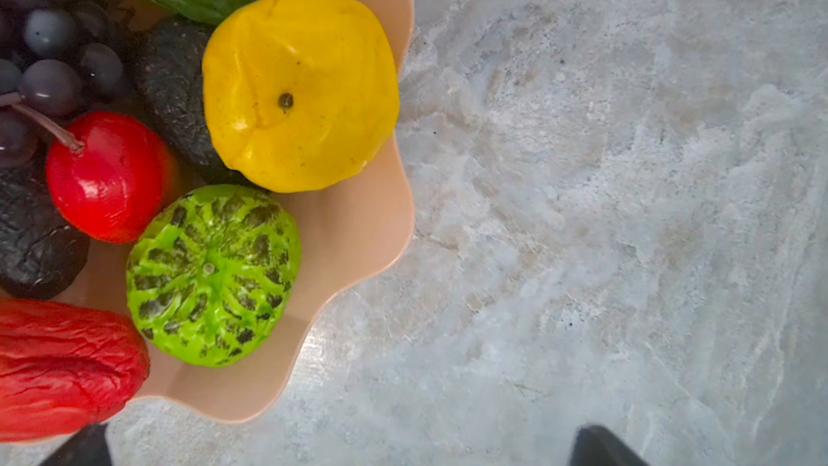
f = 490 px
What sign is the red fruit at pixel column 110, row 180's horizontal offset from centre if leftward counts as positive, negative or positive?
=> positive
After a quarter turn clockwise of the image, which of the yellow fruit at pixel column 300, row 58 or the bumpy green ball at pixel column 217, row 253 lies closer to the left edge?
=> the bumpy green ball
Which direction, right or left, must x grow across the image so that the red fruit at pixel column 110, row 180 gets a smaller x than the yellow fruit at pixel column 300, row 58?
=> right
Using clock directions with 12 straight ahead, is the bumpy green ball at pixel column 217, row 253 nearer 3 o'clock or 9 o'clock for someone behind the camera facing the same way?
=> 9 o'clock
